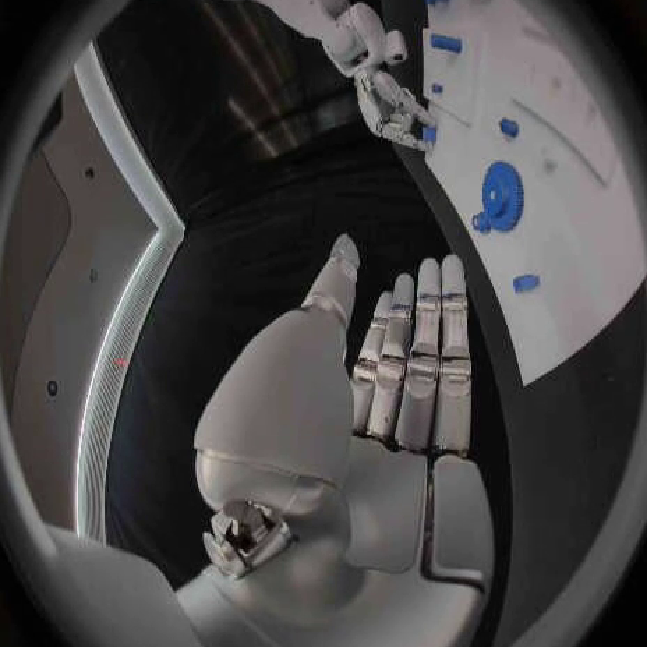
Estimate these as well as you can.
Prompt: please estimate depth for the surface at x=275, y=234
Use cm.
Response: About 99.6 cm.

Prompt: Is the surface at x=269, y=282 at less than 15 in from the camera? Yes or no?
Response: No.

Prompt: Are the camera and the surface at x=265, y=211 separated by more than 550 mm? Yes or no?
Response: Yes.

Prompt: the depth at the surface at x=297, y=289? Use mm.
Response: About 792 mm.

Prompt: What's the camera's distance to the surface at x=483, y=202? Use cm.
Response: About 15.2 cm.

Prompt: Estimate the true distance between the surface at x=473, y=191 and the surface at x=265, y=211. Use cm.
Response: About 119.5 cm.

